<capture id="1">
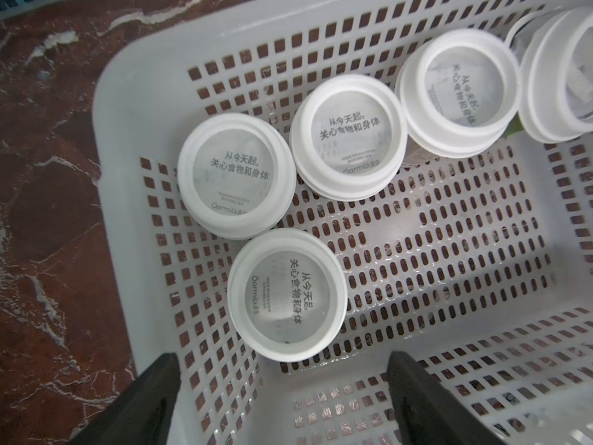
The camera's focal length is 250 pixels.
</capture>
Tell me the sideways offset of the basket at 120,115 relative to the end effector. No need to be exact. left by 8 cm
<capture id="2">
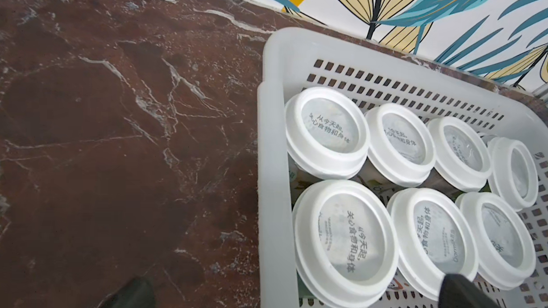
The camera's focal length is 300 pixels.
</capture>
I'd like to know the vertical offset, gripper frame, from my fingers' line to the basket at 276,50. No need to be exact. up by 3 cm
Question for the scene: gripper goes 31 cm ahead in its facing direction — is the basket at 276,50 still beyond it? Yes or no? no
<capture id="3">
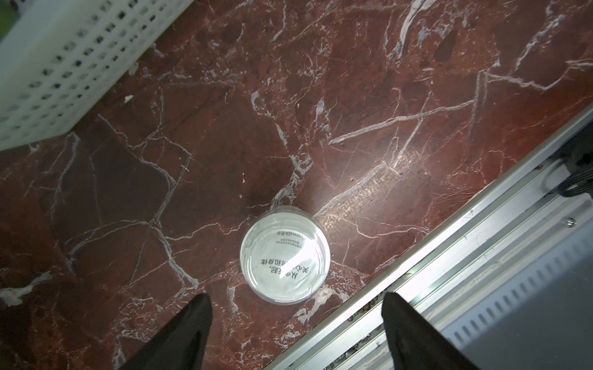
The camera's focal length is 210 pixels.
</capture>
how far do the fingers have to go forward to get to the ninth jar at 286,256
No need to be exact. 6 cm
